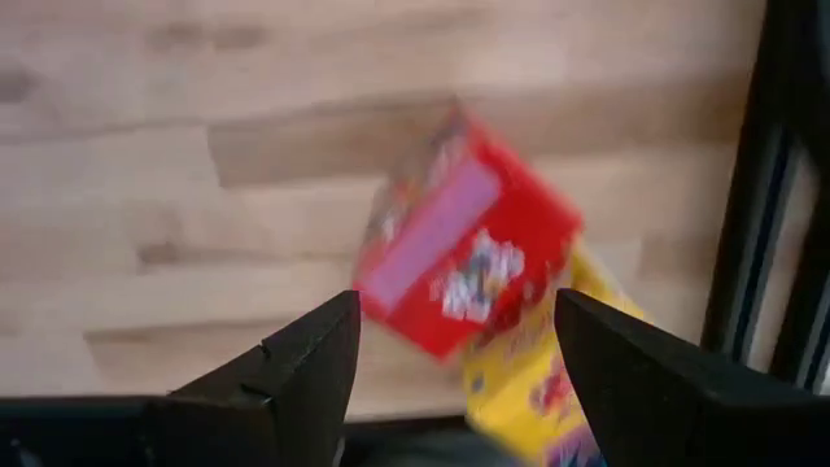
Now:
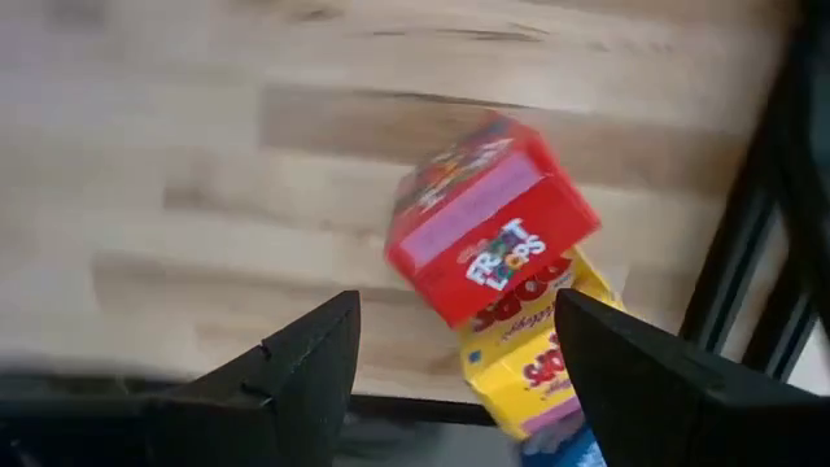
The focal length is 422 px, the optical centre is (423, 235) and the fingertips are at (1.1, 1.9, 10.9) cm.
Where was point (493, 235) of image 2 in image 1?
[464, 258]
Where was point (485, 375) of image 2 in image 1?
[491, 406]
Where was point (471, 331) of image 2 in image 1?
[472, 348]
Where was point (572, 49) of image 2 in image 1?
[530, 11]
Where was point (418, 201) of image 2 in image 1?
[381, 230]
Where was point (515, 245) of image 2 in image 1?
[491, 264]
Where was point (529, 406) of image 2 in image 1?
[543, 438]
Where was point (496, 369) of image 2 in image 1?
[501, 399]
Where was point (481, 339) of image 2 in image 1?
[483, 357]
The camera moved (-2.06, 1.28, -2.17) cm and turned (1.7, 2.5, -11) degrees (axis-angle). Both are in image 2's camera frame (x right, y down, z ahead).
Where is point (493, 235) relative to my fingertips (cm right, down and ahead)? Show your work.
Match in image 1: (464, 258)
Lens distortion: small
With the camera's turn undone = (464, 258) rotated by (-1.7, -2.5, 11) degrees = (439, 276)
Disparity in x = 439 - 493 = -54 px
Pixels from centre = 439 - 423 = 16 px
Depth = (focal length * move right - pixels from centre * move ahead) / disparity = (422 * (-2.06) - 16 * (-2.17)) / (-54) = (-869.32 - (-34.72)) / (-54) = -834.6 / (-54) = 15.5 cm
Right of the camera = (x - centre x) * depth / focal length = (493 - 423) * 15.5 / 422 = 2.6 cm
Down from the camera = (y - centre y) * depth / focal length = (235 - 235) * 15.5 / 422 = 0.0 cm
Offset = (right, down, depth) - fingertips = (2.6, 0.0, 15.5) - (1.1, 1.9, 10.9) = (1.5, -1.9, 4.6) cm
Between the fingers? no
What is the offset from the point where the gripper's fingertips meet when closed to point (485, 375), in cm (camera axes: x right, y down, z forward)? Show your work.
Match in image 1: (491, 406)
Lens distortion: small
With the camera's turn undone = (491, 406) rotated by (-1.7, -2.5, 11) degrees = (438, 428)
Disparity in y = 428 - 375 = 53 px
Pixels from centre = 428 - 235 = 193 px
Depth = (focal length * move down - pixels from centre * move ahead) / disparity = (422 * 1.28 - 193 * (-2.17)) / 53 = (540.16 - (-418.81)) / 53 = 958.97 / 53 = 18.1 cm
Right of the camera = (x - centre x) * depth / focal length = (485 - 423) * 18.1 / 422 = 2.7 cm
Down from the camera = (y - centre y) * depth / focal length = (375 - 235) * 18.1 / 422 = 6.0 cm
Offset = (right, down, depth) - fingertips = (2.7, 6.0, 18.1) - (1.1, 1.9, 10.9) = (1.6, 4.1, 7.2) cm
Between the fingers? no
